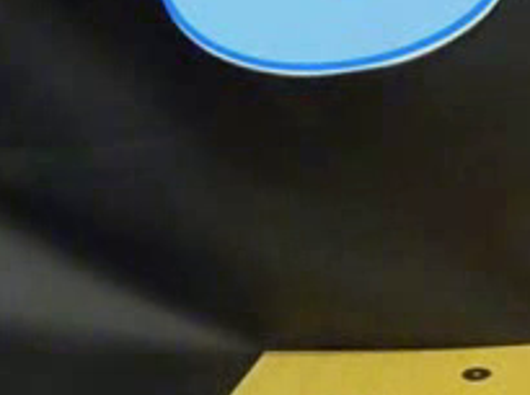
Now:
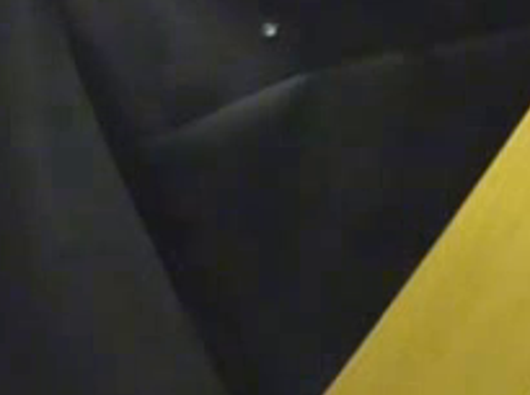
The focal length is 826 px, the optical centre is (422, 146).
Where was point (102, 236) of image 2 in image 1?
out of view
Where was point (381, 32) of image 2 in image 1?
out of view
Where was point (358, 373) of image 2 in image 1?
out of view
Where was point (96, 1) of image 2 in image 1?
out of view
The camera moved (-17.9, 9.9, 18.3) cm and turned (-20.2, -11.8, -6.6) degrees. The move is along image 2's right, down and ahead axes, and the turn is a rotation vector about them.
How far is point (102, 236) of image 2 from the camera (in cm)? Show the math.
Match in image 1: out of view, so can't triangulate
Depth by eye ≈ 60.9 cm
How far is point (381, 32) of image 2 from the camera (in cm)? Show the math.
Match in image 1: out of view, so can't triangulate
Depth by eye ≈ 68.9 cm
